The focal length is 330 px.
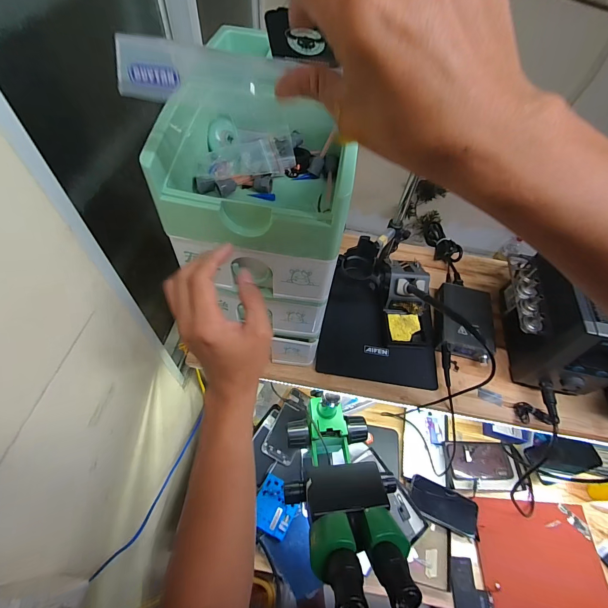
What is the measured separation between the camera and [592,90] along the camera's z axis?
4.005 ft

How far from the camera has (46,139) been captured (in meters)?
0.34

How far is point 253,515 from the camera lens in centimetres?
32.7

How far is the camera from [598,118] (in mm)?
1305

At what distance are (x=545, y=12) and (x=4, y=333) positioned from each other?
1.64 m

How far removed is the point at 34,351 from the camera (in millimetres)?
301

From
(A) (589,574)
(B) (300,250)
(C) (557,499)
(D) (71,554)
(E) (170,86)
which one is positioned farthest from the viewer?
(C) (557,499)

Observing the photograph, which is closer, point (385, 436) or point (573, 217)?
point (573, 217)

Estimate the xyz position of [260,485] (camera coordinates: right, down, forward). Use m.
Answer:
(-0.086, 0.363, 0.656)

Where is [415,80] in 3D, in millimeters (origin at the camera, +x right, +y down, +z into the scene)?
(48, -96, 141)

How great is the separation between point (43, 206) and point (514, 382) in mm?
663

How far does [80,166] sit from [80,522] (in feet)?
1.40

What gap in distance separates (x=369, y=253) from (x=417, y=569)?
599 millimetres

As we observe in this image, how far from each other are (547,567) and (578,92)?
1.55 meters

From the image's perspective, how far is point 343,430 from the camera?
0.58 metres

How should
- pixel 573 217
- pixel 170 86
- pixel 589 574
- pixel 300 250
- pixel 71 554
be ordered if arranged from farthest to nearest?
pixel 589 574 > pixel 71 554 > pixel 300 250 > pixel 170 86 > pixel 573 217

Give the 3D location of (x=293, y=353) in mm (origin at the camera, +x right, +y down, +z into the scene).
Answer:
(-15, 74, 493)

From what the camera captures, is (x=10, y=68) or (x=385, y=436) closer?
(x=10, y=68)

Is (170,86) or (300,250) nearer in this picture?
(170,86)

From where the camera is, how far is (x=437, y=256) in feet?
2.23

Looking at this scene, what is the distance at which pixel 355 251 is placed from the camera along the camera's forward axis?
0.52 metres

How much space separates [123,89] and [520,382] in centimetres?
62.8

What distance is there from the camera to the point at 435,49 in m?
0.14
